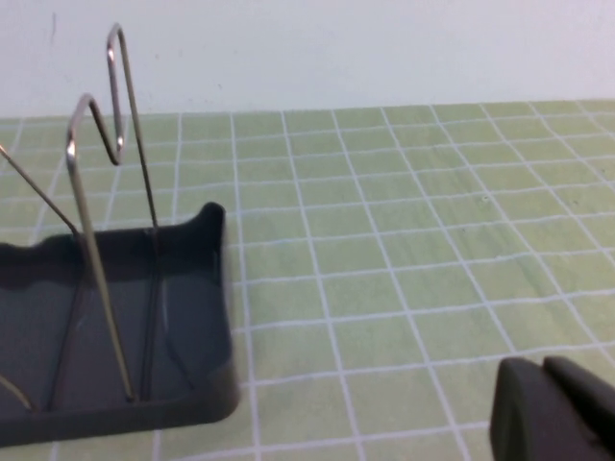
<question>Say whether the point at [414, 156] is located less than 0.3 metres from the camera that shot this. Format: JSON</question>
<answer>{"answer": false}</answer>
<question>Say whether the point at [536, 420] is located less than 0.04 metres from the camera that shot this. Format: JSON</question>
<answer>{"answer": false}</answer>
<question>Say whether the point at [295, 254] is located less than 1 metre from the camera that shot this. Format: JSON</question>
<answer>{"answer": true}</answer>
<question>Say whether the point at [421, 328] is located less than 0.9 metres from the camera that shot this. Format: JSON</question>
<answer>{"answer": true}</answer>
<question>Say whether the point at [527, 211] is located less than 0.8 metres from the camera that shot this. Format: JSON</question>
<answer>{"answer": true}</answer>
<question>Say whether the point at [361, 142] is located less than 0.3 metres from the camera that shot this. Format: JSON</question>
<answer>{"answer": false}</answer>
